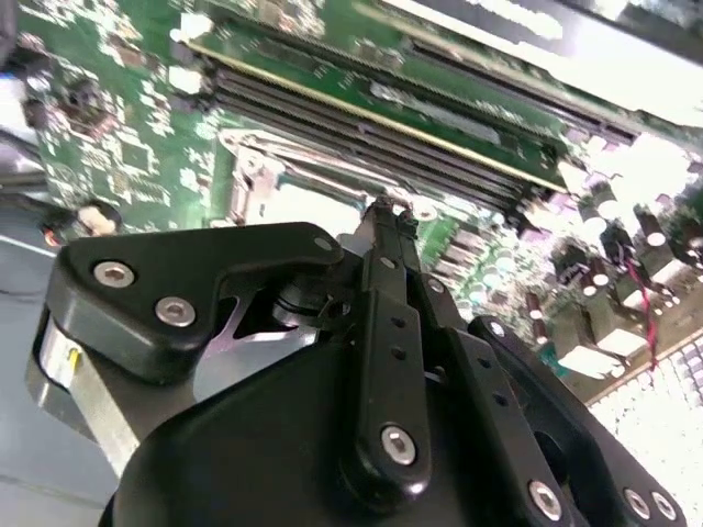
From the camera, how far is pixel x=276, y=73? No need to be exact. Approximately 14cm.
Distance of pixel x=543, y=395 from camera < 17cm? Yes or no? yes
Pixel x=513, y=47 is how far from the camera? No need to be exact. The camera is 9cm from pixel x=513, y=47.
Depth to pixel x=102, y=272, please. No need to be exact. I'd say 7cm.
